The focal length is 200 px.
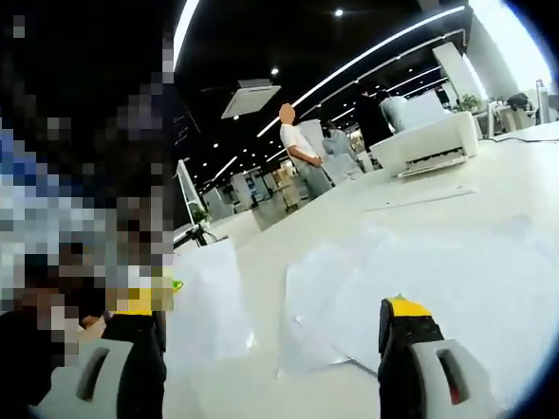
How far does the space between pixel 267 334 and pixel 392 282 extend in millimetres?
166

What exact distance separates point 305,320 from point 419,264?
16.1cm

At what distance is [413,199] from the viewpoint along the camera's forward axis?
1.294ft

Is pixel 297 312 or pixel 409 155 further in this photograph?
pixel 409 155

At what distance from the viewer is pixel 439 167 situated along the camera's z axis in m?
0.438

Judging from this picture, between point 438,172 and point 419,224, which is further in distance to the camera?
point 438,172

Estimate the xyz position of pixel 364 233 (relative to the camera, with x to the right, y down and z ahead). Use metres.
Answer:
(0.170, 0.048, 0.371)

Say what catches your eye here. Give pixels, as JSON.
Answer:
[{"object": "table", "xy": [281, 398]}]

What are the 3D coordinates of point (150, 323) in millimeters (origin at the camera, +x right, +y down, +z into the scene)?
(-60, 53, 67)

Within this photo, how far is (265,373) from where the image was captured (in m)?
0.148

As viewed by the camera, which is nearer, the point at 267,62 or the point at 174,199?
the point at 174,199

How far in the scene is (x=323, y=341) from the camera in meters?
0.167

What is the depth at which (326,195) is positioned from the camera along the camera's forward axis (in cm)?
96.6

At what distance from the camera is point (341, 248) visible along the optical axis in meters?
0.362

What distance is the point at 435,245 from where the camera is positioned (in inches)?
8.37

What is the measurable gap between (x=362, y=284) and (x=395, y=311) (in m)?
0.175

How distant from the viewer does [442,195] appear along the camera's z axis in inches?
12.76

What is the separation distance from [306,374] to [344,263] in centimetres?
20.1
